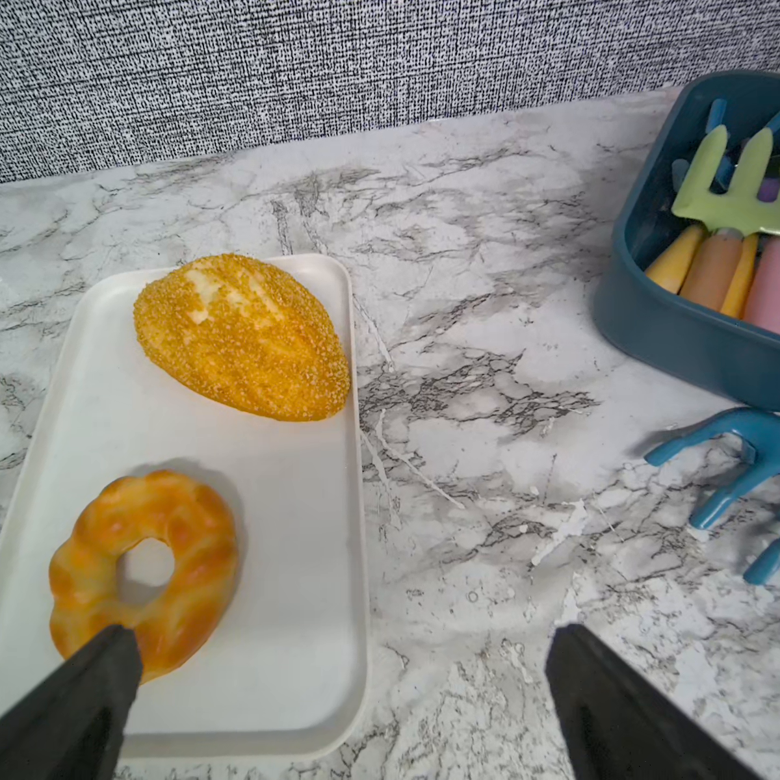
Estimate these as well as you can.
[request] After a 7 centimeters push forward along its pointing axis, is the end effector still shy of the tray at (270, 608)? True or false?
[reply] true
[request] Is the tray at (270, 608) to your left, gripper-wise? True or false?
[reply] true
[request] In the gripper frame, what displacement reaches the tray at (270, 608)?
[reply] 3.5 centimeters to the left, 11.6 centimeters down and 10.2 centimeters forward
